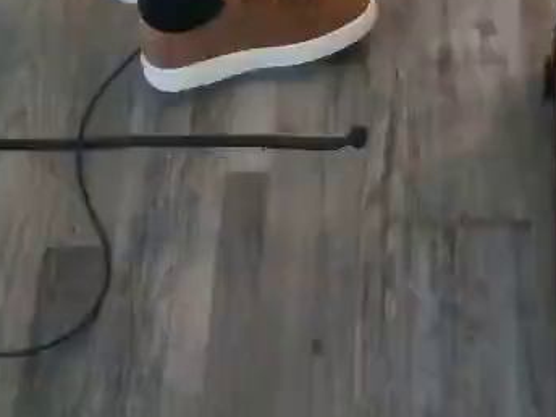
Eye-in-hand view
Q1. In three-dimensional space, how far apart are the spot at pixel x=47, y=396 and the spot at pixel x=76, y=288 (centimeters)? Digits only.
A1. 12.3

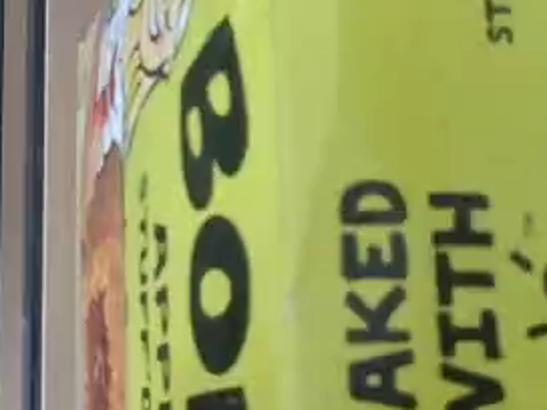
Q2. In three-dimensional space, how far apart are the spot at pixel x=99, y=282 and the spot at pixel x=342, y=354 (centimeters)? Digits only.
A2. 10.5

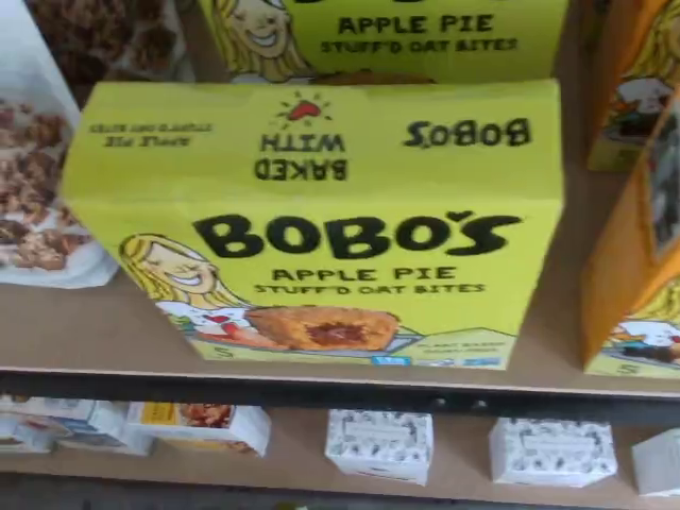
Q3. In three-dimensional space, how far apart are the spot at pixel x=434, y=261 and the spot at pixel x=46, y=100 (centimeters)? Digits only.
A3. 17.6

